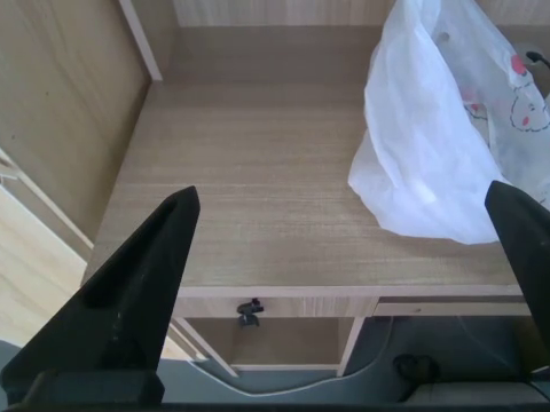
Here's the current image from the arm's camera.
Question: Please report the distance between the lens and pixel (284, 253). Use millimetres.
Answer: Around 404 mm.

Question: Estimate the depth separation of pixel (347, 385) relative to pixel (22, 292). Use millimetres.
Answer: Around 335 mm.

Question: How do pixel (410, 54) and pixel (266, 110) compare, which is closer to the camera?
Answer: Pixel (410, 54).

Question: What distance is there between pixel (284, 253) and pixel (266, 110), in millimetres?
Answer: Around 225 mm.

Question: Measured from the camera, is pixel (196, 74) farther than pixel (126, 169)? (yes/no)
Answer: Yes.

